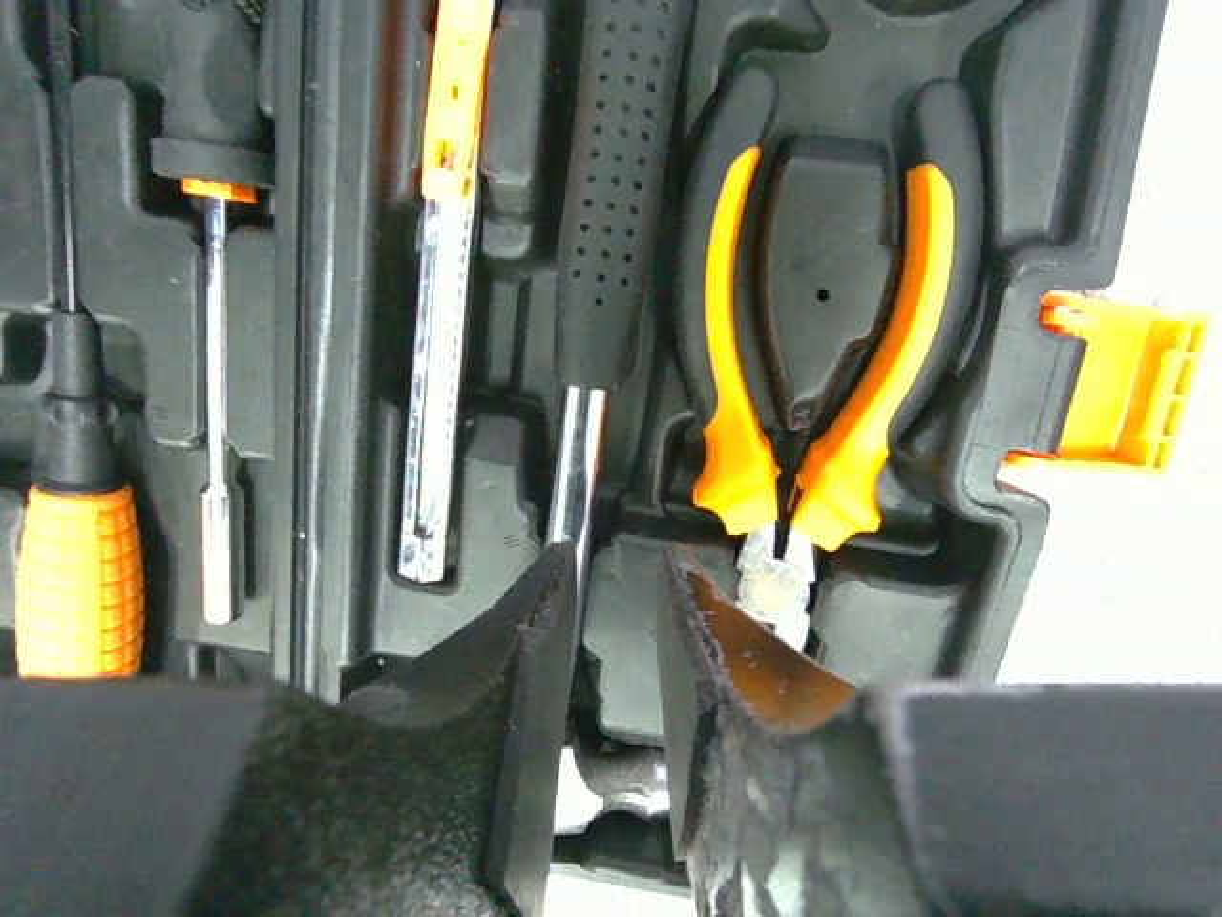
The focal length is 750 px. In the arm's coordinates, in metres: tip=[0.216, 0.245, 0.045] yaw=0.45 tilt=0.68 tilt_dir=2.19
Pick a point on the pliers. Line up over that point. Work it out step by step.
Pliers: at (833, 501)
Going straight down, the gripper lands at: (624, 537)
Error right in the picture ≈ 0.044 m
Error up in the picture ≈ 0.011 m
Picture right, in the arm's axes = (cos(yaw), sin(yaw)) = (cos(0.45), sin(0.45)) = (0.900, 0.435)
Picture up, in the arm's axes = (-sin(yaw), cos(yaw)) = (-0.435, 0.900)
Move = error right × picture right + error up × picture up = 0.044 × (0.900, 0.435) + 0.011 × (-0.435, 0.900) = (0.035, 0.029) m
Target = tip + move = (0.216, 0.245) + (0.035, 0.029) = (0.251, 0.274) m
Length of the move = √(0.035² + 0.029²) = 0.045 m
Lined up before the move (within 0.02 m)? 0.045 ≥ 0.02, so no
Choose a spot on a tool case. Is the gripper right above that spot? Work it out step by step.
Tool case: at (919, 600)
Going straight down, the gripper lands at: (624, 537)
Error right in the picture ≈ 0.064 m
Error up in the picture ≈ -0.011 m
Picture right, in the arm's axes = (cos(yaw), sin(yaw)) = (cos(0.45), sin(0.45)) = (0.900, 0.435)
Picture up, in the arm's axes = (-sin(yaw), cos(yaw)) = (-0.435, 0.900)
Move = error right × picture right + error up × picture up = 0.064 × (0.900, 0.435) + (-0.011) × (-0.435, 0.900) = (0.062, 0.018) m
Target = tip + move = (0.216, 0.245) + (0.062, 0.018) = (0.278, 0.263) m
Length of the move = √(0.062² + 0.018²) = 0.065 m
Lined up (within 0.02 m)? 0.065 ≥ 0.02, so no
